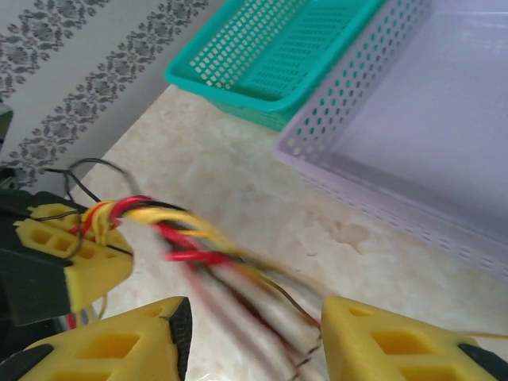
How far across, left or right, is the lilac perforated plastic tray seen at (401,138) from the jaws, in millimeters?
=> 166 right
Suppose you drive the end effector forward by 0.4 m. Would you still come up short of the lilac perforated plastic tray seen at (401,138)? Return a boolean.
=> False
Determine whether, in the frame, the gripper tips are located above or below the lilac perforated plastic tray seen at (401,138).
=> Below
